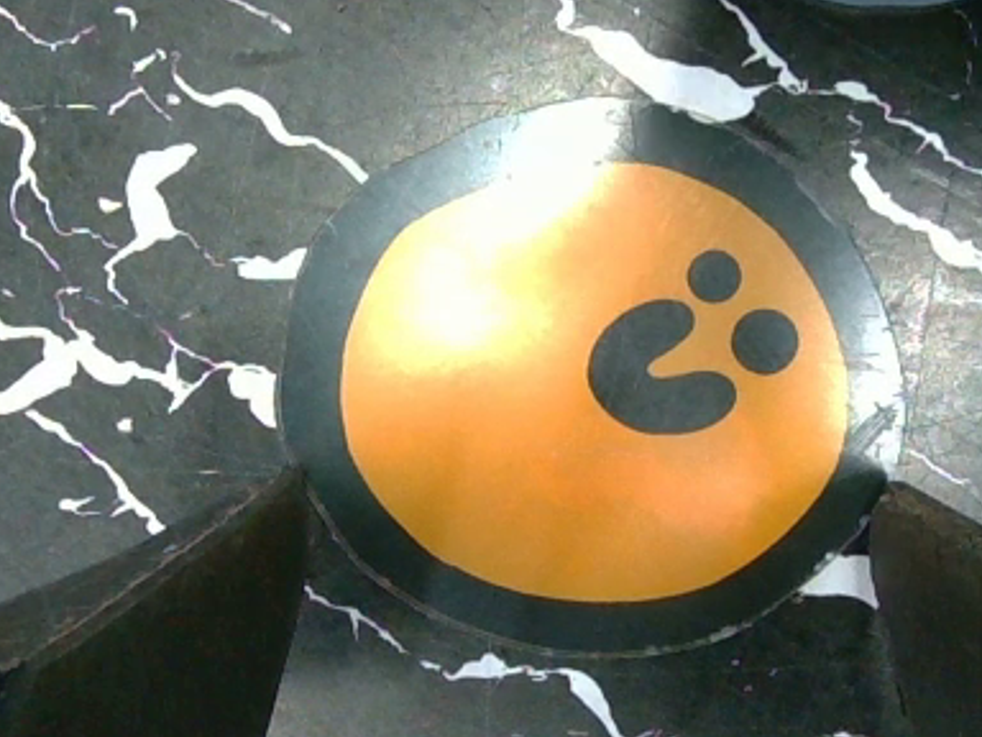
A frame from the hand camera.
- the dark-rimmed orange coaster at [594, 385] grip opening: 8.8 centimetres
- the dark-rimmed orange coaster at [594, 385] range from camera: 14.9 centimetres
